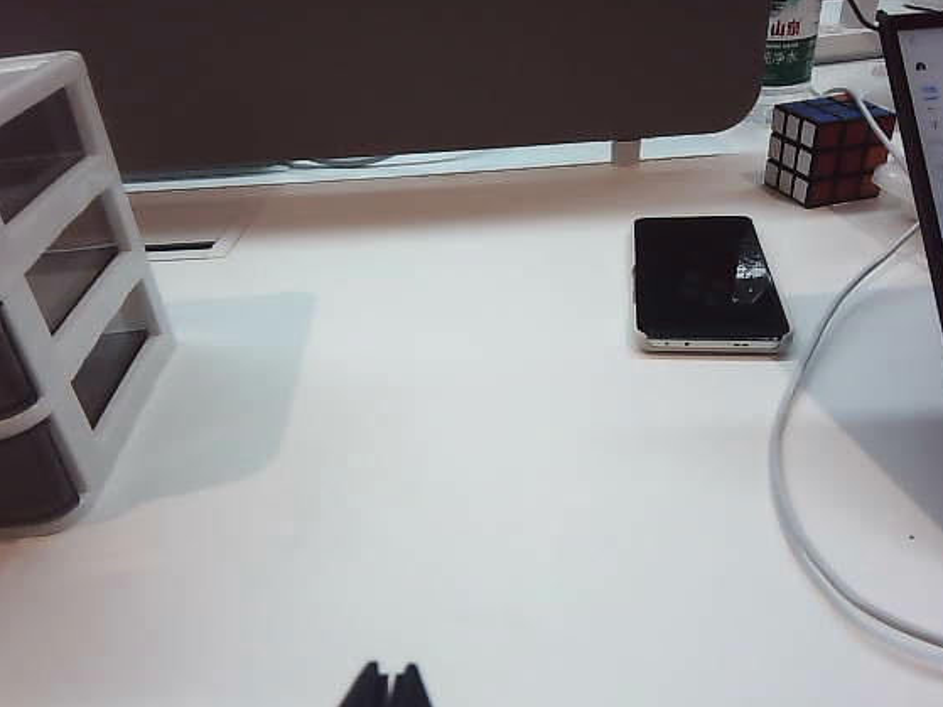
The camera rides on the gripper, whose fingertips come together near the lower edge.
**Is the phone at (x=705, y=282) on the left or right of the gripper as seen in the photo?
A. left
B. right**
B. right

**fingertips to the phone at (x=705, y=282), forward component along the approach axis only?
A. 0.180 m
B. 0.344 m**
B. 0.344 m

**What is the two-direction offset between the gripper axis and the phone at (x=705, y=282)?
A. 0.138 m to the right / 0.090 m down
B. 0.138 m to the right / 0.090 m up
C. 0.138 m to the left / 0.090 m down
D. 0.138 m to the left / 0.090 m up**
A. 0.138 m to the right / 0.090 m down

